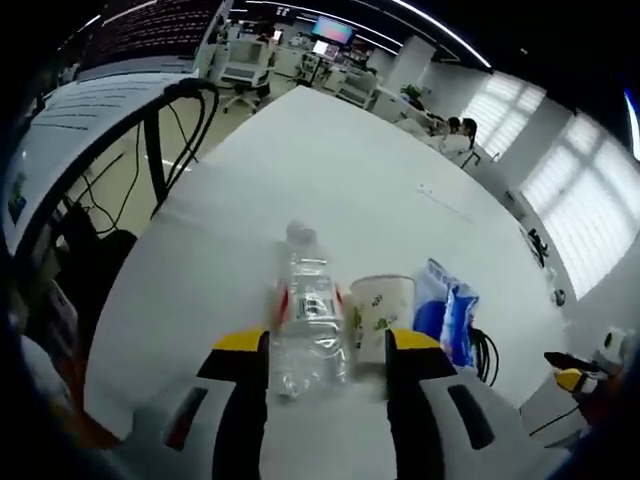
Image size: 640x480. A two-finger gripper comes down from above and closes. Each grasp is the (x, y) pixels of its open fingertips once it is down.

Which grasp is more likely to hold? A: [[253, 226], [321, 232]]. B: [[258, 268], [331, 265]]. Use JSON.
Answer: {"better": "B", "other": "slips"}

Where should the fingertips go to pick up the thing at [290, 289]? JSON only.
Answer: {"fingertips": [[255, 288], [341, 288]]}

